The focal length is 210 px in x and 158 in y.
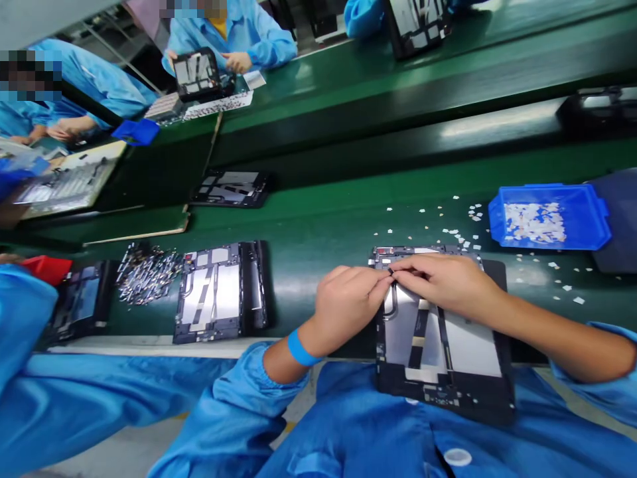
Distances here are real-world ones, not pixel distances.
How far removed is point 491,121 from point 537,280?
50.1cm

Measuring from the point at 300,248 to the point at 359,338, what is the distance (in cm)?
26.1

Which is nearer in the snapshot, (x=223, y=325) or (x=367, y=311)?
(x=367, y=311)

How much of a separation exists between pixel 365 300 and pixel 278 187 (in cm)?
46.0

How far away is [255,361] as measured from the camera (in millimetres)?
297

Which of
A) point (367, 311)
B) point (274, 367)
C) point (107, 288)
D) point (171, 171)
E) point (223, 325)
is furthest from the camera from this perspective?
point (171, 171)

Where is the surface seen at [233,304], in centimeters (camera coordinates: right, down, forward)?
(-16.5, 16.8, 42.0)

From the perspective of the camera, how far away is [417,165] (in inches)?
19.13

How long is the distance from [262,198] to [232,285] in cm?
30.1

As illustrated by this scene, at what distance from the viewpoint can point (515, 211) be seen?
37.8 cm

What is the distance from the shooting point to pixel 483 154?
17.61 inches

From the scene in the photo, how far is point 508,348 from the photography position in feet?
0.814

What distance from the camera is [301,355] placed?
26.6 centimetres

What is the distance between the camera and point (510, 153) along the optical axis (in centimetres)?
42.8

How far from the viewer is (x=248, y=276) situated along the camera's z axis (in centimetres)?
46.5

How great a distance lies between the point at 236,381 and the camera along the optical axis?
288mm

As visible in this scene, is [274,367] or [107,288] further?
[107,288]

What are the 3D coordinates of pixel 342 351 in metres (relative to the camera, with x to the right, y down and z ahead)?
(0.042, 0.262, 0.369)

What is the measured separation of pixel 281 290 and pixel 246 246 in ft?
0.500

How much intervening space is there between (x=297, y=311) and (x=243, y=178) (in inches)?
19.31

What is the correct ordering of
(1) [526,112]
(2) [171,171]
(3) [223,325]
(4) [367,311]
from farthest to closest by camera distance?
(2) [171,171] > (1) [526,112] > (3) [223,325] > (4) [367,311]

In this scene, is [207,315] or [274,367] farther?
[207,315]

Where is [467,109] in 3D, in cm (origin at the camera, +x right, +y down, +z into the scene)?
(37.7, -43.2, 51.2)
